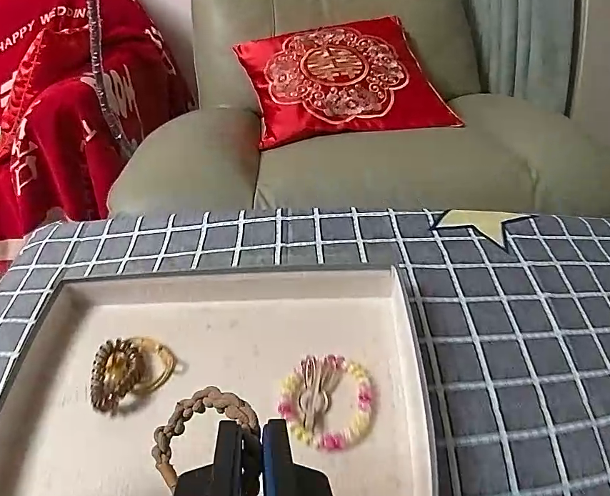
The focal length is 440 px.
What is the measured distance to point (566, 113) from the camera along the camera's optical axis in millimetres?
1022

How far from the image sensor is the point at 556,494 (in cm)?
21.2

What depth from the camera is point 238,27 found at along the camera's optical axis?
3.467ft

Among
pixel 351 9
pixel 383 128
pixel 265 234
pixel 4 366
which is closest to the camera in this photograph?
pixel 4 366

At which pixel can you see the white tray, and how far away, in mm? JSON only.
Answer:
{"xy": [238, 284], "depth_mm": 350}

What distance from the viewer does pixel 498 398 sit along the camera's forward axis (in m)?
0.273

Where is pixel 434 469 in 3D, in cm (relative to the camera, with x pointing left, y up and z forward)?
(-7.3, -11.3, 20.6)

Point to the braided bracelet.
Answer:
[199,419]

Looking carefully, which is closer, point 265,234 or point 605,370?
point 605,370

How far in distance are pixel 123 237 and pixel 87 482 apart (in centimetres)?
28.5

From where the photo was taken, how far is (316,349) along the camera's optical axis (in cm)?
31.3

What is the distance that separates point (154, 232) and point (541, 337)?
391mm

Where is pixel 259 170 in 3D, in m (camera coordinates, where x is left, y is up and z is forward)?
(0.078, 0.140, 0.779)

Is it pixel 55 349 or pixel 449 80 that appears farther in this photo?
pixel 449 80

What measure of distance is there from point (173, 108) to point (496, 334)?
136.9 cm

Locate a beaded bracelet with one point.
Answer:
(328, 405)

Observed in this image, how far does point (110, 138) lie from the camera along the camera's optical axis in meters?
0.827

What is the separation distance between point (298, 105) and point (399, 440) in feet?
2.392

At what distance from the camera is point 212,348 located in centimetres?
31.7

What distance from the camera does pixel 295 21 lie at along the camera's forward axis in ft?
3.435
